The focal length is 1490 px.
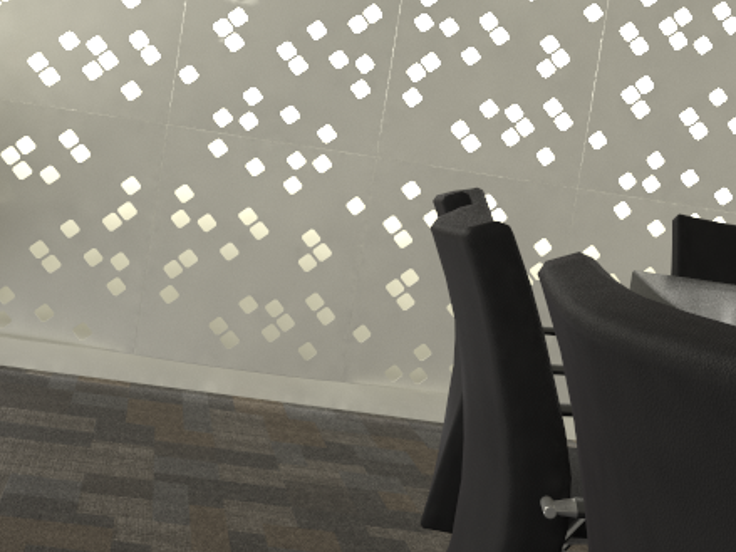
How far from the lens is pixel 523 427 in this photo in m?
1.19

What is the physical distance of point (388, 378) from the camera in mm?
4438

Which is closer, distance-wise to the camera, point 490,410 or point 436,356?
point 490,410

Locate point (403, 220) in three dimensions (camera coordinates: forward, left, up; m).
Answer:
(4.24, -0.10, 0.16)

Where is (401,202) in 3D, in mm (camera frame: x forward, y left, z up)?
(4232, -95, 211)

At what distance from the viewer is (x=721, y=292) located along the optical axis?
2.28m

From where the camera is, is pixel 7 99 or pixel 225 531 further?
pixel 7 99

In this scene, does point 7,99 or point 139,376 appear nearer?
point 7,99

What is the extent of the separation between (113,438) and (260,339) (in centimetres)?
73

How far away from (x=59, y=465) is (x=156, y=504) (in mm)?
307

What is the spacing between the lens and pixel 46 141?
407cm

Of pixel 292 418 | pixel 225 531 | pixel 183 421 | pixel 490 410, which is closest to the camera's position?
pixel 490 410

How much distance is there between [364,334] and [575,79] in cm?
97

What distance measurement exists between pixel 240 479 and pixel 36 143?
4.05 feet

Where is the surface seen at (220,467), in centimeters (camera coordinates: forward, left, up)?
(347, 34, -44)

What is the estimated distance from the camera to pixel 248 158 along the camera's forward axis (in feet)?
13.7

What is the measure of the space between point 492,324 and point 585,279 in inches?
15.1

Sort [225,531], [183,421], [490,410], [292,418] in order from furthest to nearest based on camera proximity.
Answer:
[292,418], [183,421], [225,531], [490,410]

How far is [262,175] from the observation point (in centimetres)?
419

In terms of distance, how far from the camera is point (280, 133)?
4.19 m

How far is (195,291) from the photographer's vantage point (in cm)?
418

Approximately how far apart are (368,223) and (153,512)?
57.1 inches

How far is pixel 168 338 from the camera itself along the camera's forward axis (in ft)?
13.7
